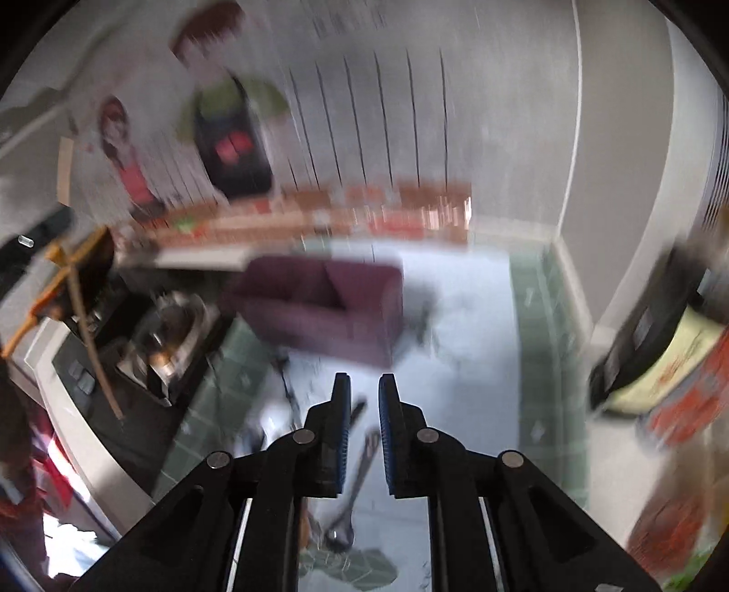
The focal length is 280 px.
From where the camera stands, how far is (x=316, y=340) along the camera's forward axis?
0.295m

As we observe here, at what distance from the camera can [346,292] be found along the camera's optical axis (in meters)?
0.326

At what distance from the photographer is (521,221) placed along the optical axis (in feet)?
1.205

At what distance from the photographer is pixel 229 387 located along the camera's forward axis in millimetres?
322

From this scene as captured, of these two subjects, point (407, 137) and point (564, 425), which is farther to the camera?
point (407, 137)

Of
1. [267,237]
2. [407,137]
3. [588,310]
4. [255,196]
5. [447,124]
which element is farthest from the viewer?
[267,237]

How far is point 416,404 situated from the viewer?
282 millimetres

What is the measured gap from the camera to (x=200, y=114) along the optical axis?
1.141 feet

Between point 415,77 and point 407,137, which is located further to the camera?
point 407,137

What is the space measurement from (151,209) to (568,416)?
93.5cm

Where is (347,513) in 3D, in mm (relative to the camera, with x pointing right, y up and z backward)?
(-15, -191, -213)

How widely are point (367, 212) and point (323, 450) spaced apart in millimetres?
409

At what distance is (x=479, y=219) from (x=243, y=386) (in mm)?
409

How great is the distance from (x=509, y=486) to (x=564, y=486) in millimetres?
238

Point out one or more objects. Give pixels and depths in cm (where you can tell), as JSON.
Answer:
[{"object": "purple tray", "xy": [328, 305]}, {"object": "dark spoon", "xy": [351, 497], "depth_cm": 22.4}, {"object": "white mat", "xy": [465, 328], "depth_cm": 33.5}]

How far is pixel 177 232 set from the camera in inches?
23.28

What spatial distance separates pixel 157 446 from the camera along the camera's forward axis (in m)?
0.265

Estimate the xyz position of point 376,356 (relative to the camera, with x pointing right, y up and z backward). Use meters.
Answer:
(0.013, -0.048, -0.285)
